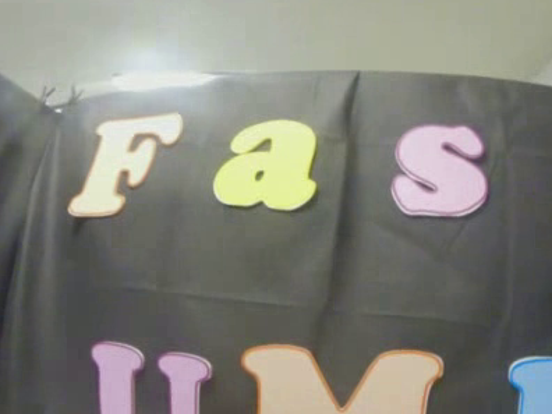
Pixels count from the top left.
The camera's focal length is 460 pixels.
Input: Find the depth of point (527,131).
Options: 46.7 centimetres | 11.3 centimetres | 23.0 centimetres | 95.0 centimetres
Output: 95.0 centimetres
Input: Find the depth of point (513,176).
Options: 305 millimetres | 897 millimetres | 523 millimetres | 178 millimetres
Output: 897 millimetres
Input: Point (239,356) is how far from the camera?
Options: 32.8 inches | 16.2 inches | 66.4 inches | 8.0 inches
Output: 32.8 inches
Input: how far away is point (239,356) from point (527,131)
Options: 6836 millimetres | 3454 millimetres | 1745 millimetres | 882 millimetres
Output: 882 millimetres
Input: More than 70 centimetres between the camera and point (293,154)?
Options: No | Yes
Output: Yes
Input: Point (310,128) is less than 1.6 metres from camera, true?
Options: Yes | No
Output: Yes
